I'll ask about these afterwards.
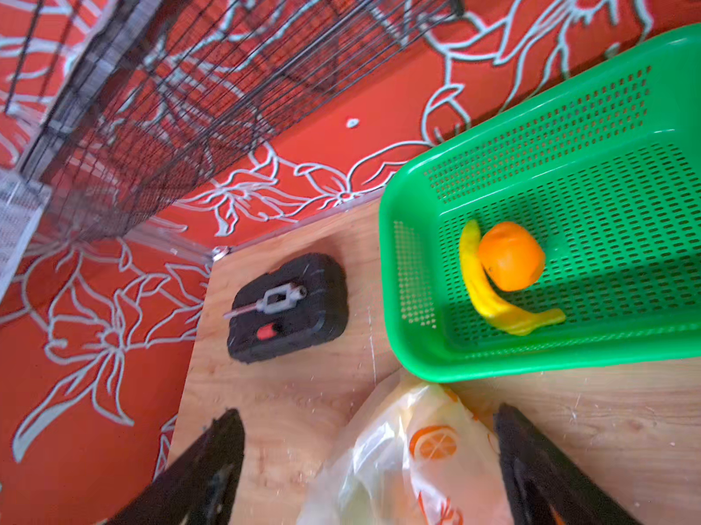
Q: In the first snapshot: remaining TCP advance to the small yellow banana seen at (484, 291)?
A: 23.0 cm
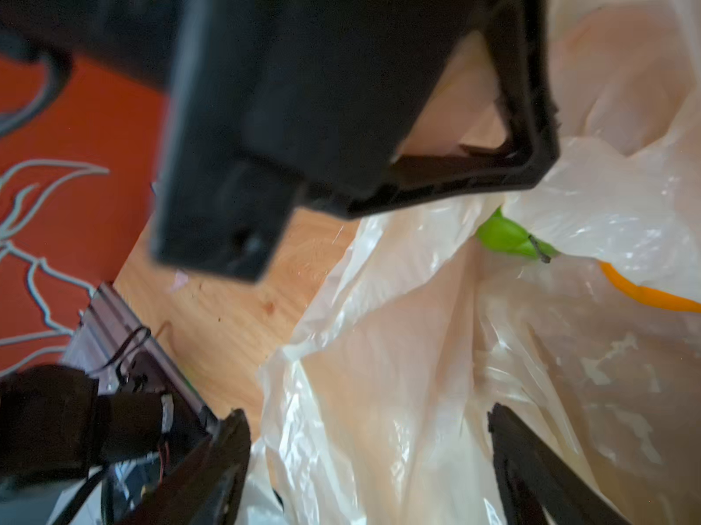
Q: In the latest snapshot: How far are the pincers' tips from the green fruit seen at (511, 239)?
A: 15.0 cm
